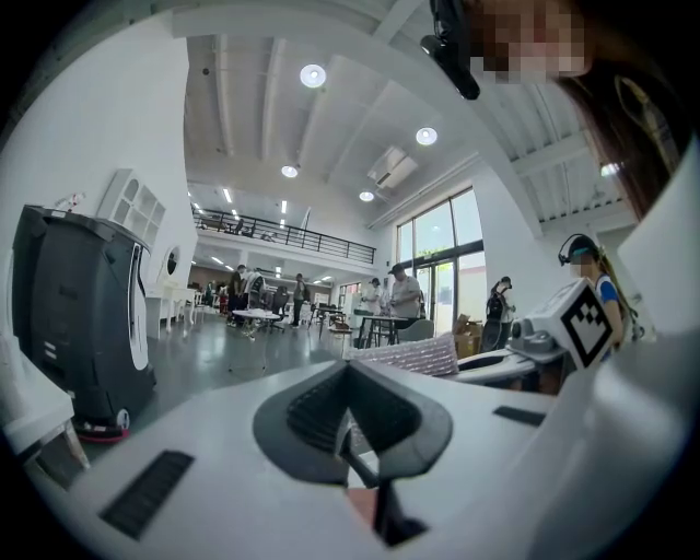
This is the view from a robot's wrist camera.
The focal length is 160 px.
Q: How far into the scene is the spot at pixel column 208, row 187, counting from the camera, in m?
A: Somewhere near 4.996 m.
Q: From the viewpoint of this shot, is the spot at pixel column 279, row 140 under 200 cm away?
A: no
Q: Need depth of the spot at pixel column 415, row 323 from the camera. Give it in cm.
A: Close to 173.6 cm.
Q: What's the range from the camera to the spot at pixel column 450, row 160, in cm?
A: I'd estimate 353.7 cm.
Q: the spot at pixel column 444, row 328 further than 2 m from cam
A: yes
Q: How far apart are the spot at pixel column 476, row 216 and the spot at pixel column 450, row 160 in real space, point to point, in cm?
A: Roughly 174.5 cm in a straight line.
